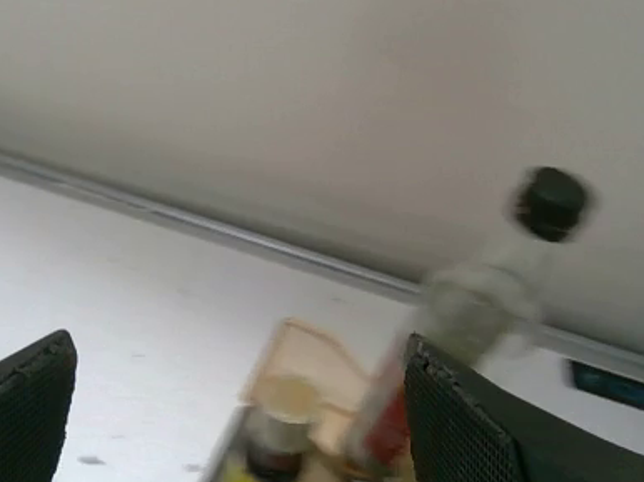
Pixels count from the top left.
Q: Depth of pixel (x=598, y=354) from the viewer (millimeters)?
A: 615 mm
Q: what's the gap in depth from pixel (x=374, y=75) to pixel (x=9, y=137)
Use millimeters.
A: 95 mm
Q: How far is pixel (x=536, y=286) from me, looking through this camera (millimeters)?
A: 329 mm
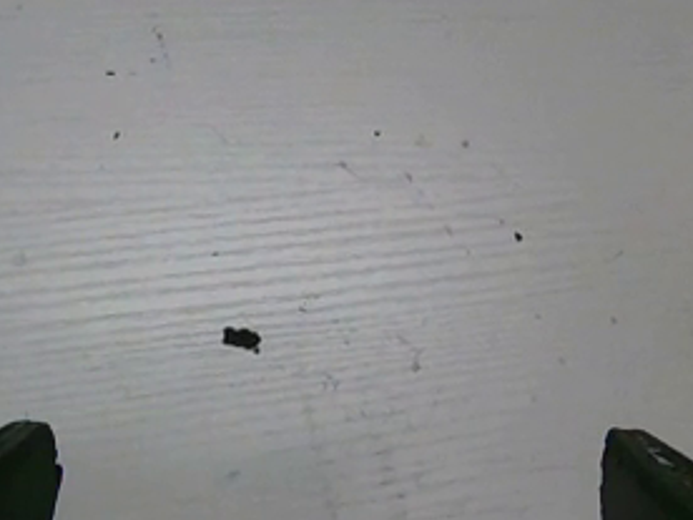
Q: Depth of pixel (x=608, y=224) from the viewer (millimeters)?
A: 295 mm
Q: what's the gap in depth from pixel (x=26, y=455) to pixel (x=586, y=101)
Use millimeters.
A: 165 mm
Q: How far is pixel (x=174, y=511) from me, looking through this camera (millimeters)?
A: 254 mm
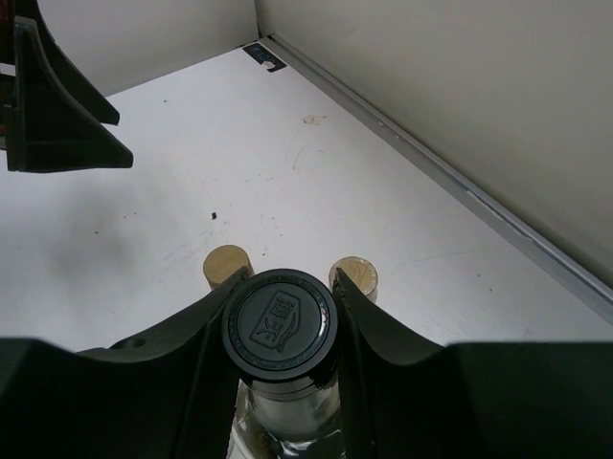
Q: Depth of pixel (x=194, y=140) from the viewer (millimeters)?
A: 536 mm
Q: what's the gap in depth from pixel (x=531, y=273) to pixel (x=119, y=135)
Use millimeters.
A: 178 mm
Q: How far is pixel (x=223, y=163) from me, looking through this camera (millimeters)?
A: 501 mm
